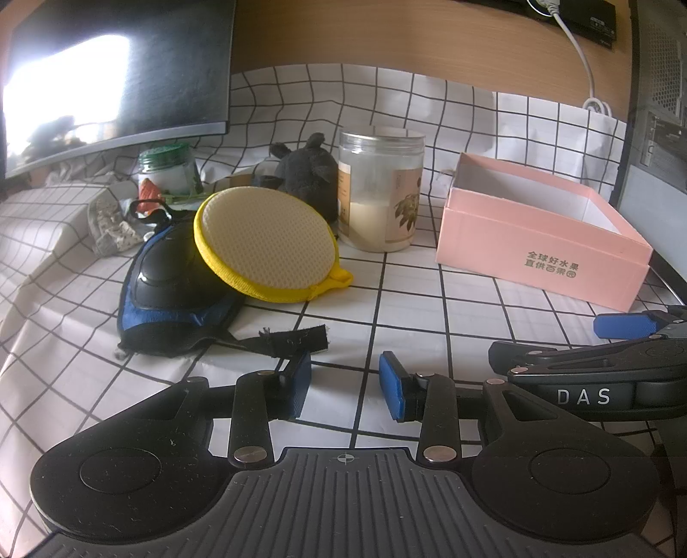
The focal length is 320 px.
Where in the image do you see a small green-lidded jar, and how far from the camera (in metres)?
(165, 168), 0.302 metres

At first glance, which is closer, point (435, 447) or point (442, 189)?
point (435, 447)

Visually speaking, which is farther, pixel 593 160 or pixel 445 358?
pixel 593 160

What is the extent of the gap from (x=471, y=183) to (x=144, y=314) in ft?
1.276

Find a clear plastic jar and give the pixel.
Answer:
(380, 191)

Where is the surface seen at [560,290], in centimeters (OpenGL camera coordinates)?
(18.4, -0.5, -22.9)

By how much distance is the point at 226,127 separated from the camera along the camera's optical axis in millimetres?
325

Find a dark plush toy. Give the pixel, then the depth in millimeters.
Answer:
(307, 176), 277 millimeters

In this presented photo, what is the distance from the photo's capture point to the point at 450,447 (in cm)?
6.3

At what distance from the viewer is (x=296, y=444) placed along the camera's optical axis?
13.0 cm

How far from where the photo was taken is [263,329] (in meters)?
0.191

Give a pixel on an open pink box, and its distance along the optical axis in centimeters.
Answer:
[541, 232], 21.3 centimeters

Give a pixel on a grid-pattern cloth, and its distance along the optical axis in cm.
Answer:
(408,309), 21.4 cm

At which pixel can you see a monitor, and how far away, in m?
[116,82], 0.315 m

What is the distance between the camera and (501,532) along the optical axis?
3.6 cm

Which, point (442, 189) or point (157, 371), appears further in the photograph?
point (442, 189)

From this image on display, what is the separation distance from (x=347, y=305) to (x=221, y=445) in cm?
12.3

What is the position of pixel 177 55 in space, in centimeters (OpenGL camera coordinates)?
(-21.2, 29.1, -28.9)

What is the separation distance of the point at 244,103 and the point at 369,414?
0.474 meters

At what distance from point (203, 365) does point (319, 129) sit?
34.5 centimetres

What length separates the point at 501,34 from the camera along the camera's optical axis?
0.308 metres

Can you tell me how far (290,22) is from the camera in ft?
1.171

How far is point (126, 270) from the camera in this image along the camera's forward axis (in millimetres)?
242
